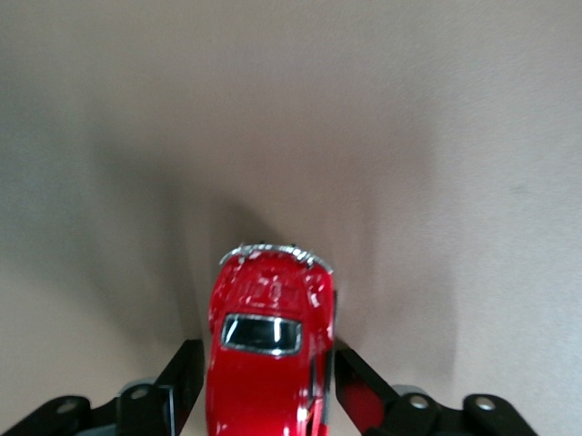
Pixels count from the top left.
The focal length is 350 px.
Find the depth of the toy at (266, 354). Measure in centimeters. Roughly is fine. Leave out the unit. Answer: 11
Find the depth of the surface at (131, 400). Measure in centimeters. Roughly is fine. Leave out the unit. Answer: 11
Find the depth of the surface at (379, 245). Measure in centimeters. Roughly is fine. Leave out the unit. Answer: 13
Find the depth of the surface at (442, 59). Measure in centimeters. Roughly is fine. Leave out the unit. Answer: 11
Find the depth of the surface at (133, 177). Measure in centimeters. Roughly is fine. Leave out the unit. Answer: 14
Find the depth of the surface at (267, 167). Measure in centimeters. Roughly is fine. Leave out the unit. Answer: 13
